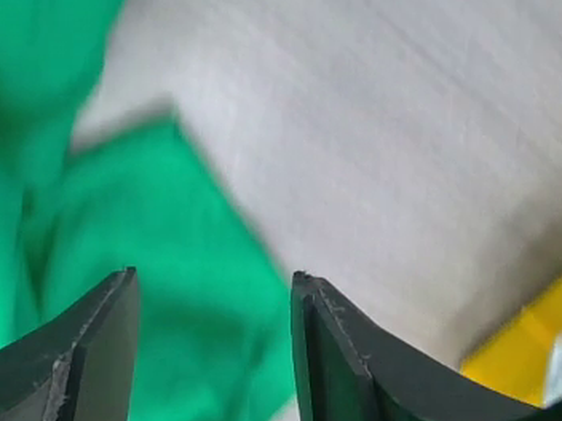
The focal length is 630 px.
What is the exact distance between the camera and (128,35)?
22.1 cm

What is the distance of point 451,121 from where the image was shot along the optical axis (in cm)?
27.5

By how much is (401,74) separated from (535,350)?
0.508 feet

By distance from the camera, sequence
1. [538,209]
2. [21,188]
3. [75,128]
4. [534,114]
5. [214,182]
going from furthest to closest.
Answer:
[538,209] > [534,114] > [214,182] > [75,128] > [21,188]

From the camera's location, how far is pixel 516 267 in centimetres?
32.6

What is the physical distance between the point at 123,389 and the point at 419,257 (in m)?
0.209

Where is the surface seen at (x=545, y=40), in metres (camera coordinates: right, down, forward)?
(0.109, -0.071, 0.268)

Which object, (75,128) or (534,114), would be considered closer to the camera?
(75,128)

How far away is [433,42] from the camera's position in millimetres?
255

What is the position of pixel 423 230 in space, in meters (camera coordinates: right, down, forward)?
(0.066, 0.009, 0.299)

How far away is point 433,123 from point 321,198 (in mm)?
57

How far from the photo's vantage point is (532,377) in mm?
306

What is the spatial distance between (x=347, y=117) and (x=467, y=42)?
2.22 inches

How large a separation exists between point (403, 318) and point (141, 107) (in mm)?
172

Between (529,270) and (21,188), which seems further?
(529,270)

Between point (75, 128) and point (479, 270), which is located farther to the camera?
point (479, 270)

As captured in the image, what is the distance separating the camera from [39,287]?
239 mm

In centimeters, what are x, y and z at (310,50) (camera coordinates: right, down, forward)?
(1.1, -6.2, 24.3)

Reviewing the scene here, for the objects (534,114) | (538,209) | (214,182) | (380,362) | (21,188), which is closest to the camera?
(380,362)

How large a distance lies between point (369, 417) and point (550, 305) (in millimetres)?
275

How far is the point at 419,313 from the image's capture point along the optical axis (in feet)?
1.063

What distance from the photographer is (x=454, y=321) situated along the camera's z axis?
1.092 ft

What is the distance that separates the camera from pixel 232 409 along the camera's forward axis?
0.269 metres
